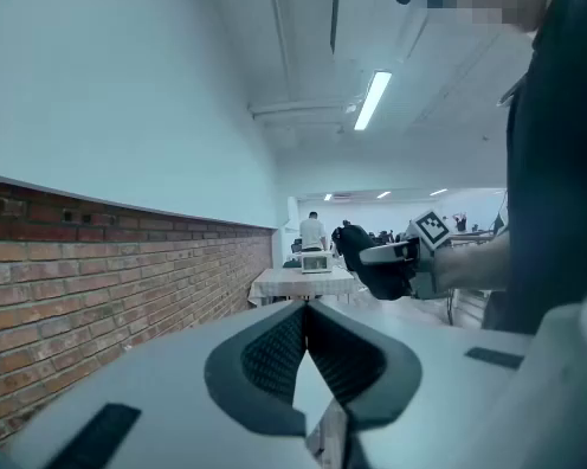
- Depth-wise, which is further back, pixel [277, 156] or the case at [374, 263]?
- pixel [277, 156]
- What distance is pixel [318, 78] from the camera at?
- 175 cm
- Depth estimate for pixel [246, 178], please.
- 182 cm
